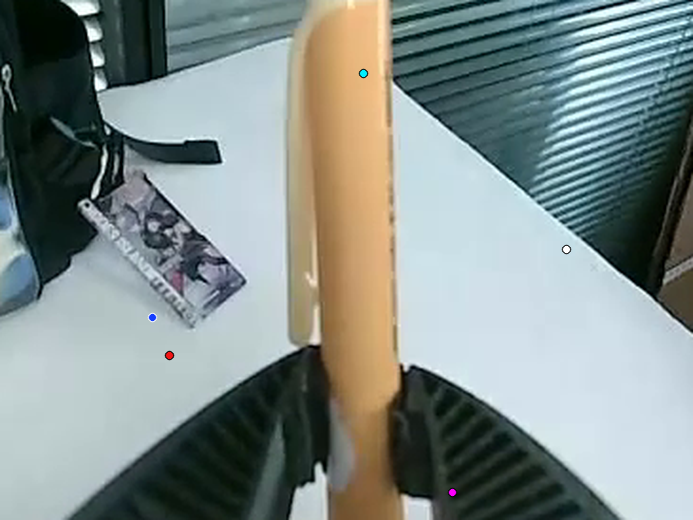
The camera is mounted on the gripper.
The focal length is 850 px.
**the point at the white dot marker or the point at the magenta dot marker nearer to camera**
the point at the magenta dot marker

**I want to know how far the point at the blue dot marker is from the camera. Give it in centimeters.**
51.8 centimeters

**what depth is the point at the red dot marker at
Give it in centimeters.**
50.0 centimeters

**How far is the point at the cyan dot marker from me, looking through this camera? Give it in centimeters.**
12.2 centimeters

